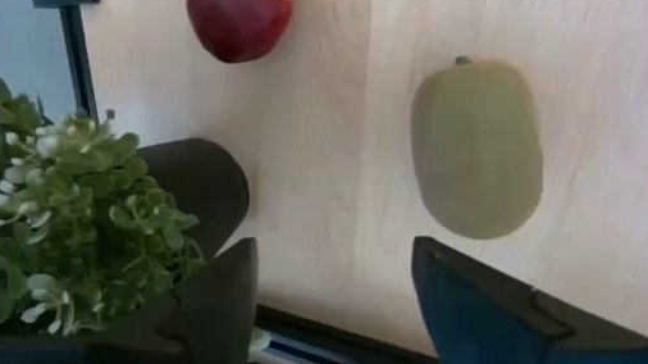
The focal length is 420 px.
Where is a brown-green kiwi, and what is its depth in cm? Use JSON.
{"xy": [478, 144], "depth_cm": 14.9}
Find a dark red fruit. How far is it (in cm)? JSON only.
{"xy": [241, 4], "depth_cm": 17.4}
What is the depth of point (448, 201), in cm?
16.6
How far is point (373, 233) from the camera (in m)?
0.23
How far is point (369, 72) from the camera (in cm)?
19.9
